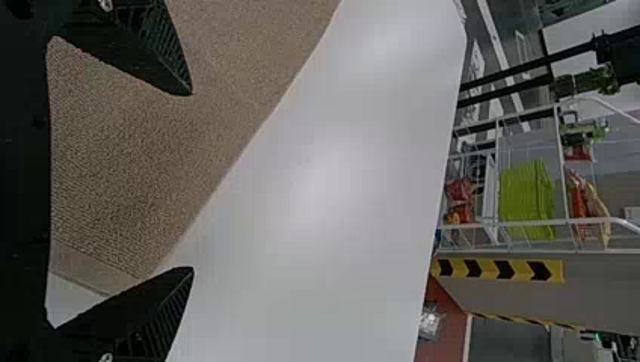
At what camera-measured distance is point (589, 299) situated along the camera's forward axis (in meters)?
1.921

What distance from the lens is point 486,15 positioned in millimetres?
5043

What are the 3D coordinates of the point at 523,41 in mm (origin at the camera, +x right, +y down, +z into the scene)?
(4497, -3141, 7375)

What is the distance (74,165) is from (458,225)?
5.224 feet

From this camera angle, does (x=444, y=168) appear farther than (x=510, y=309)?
No

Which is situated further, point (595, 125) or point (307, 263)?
point (595, 125)

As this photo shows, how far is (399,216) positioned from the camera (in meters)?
0.529

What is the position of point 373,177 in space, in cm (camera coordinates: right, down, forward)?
(7.3, -0.4, 49.2)

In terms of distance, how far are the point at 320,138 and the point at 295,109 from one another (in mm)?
51

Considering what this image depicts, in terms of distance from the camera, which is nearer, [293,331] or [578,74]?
[293,331]

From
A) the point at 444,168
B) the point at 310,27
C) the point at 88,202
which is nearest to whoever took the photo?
the point at 88,202

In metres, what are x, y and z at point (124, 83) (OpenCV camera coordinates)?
(-0.148, -0.071, 0.240)

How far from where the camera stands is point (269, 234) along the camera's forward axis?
334 mm

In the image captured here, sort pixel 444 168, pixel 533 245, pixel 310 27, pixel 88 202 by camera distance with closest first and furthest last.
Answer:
pixel 88 202 < pixel 310 27 < pixel 444 168 < pixel 533 245

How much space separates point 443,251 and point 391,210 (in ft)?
4.759

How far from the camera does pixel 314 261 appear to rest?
1.230ft

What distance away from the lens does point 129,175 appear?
9.20 inches

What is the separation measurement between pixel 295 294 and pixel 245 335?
0.067m

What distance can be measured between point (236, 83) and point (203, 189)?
0.110 metres

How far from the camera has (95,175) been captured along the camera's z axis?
219 millimetres

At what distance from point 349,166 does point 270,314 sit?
8.55 inches

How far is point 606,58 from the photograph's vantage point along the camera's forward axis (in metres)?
1.754

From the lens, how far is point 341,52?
48.1cm
